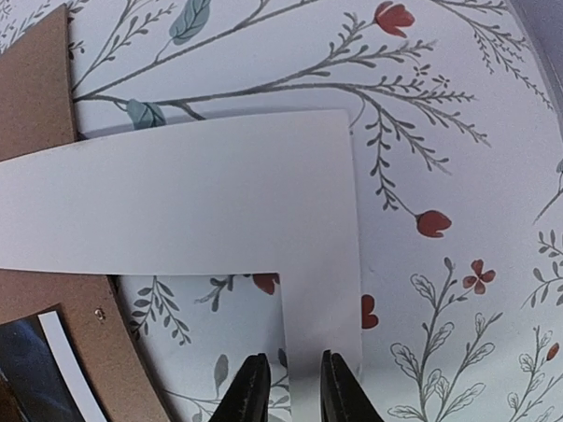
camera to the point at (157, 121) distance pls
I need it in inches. 4.1 in.
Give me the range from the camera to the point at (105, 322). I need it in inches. 4.1 in or so.
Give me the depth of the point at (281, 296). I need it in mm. Roughly 100 mm.
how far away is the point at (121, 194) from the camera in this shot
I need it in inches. I'd say 4.1 in.
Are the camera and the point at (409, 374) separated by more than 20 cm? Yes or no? no
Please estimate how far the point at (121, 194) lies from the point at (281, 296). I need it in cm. I'd say 6.6 cm.
